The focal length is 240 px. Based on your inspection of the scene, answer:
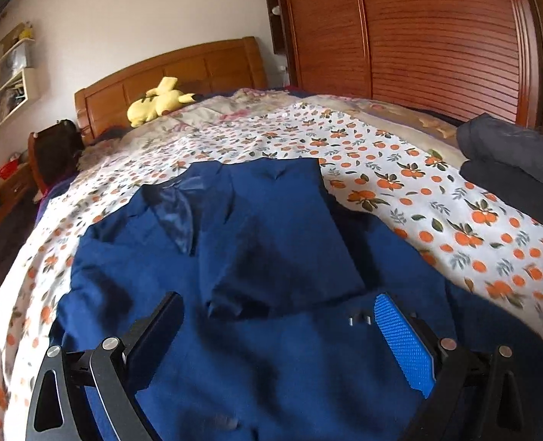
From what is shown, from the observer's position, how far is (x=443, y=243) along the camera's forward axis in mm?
242

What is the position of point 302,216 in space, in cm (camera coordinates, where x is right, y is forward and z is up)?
(3.4, 26.1, 0.4)

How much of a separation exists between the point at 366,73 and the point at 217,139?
2.385ft

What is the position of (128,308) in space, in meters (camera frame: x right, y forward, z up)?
(-0.169, 0.224, -0.101)

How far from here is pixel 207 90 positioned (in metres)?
1.502

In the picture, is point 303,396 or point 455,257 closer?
point 303,396

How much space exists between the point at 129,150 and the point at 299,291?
3.829ft

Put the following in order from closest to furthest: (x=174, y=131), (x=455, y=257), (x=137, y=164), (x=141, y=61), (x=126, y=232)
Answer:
(x=455, y=257) < (x=126, y=232) < (x=137, y=164) < (x=174, y=131) < (x=141, y=61)

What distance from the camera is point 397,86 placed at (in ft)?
2.398

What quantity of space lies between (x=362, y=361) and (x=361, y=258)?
11.5cm

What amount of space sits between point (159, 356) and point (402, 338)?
100 millimetres

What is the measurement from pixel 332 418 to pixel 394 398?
0.042 meters

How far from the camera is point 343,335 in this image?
6.19 inches

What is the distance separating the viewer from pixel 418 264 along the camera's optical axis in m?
0.202

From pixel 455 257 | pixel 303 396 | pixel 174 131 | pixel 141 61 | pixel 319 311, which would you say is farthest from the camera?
pixel 141 61

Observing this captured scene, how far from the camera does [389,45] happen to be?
659mm

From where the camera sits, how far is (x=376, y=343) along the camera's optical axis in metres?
0.142

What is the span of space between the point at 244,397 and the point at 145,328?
10.3 cm

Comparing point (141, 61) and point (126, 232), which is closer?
point (126, 232)

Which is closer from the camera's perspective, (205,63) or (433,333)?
(433,333)

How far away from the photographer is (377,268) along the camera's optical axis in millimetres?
215

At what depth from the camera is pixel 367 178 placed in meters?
0.393

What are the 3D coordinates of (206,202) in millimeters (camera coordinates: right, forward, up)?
(-113, 395, 31)
